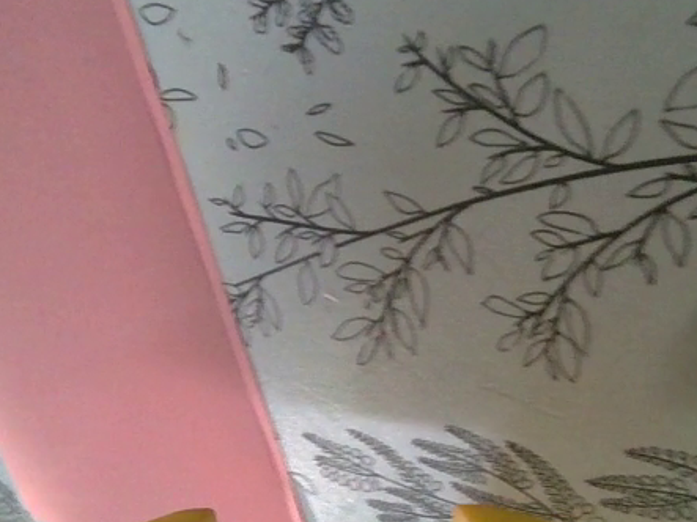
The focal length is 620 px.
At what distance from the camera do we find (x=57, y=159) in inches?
4.59

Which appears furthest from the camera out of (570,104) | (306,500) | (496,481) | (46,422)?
(46,422)

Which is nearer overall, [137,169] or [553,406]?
[553,406]

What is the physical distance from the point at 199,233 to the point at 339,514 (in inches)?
2.32

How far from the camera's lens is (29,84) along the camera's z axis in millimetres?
113

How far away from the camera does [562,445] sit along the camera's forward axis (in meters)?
0.086

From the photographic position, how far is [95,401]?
0.142 m

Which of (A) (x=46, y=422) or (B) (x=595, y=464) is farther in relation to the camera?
(A) (x=46, y=422)

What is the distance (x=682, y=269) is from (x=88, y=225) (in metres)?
0.101

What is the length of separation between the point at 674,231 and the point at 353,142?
0.135 ft

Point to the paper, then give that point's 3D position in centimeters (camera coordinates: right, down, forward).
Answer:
(27, 241), at (-7.0, -0.4, 13.1)

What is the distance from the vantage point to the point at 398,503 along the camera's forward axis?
4.15 inches

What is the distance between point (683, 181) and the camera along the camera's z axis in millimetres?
68

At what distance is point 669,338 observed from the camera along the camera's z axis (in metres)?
0.074

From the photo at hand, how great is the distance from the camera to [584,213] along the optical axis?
7.4 centimetres

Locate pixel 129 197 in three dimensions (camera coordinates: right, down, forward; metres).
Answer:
(-0.040, -0.011, 0.111)

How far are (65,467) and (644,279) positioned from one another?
0.153 metres

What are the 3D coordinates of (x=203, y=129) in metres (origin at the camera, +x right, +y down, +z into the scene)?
(-0.023, -0.021, 0.097)
